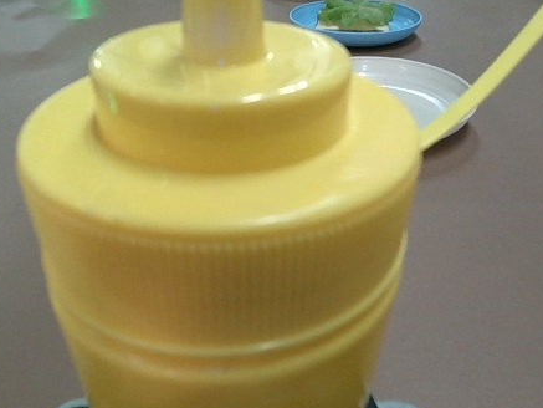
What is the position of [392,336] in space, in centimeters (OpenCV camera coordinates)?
(6.6, 7.2, 26.1)

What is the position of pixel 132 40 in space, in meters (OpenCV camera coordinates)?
(-0.021, -0.025, 0.073)

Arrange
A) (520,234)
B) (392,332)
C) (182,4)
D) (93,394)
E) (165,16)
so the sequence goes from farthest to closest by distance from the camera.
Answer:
1. (182,4)
2. (165,16)
3. (520,234)
4. (392,332)
5. (93,394)

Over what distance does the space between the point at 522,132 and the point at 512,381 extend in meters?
0.29

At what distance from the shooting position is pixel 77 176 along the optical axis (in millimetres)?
63

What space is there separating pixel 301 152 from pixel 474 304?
25.0 centimetres

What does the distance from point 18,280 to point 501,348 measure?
0.951 feet

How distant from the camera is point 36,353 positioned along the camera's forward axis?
0.26 metres

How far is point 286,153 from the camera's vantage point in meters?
0.06

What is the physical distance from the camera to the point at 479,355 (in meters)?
0.25

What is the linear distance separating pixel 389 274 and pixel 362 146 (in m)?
0.02

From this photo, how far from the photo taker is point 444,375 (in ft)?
0.79

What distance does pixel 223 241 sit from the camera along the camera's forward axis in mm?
57

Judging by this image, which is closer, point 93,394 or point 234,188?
point 234,188

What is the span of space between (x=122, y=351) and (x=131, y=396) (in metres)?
0.01

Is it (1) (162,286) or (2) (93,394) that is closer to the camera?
(1) (162,286)

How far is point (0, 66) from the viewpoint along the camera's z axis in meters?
0.64

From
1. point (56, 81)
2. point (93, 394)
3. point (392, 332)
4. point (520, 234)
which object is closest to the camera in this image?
point (93, 394)

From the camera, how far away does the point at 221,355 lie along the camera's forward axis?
6.7 cm

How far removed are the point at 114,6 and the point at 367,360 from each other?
3.116 ft

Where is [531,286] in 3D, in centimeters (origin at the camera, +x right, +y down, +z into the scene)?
(15.7, 5.0, 28.6)

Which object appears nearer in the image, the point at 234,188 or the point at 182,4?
the point at 234,188

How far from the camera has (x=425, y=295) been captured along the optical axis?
0.930ft
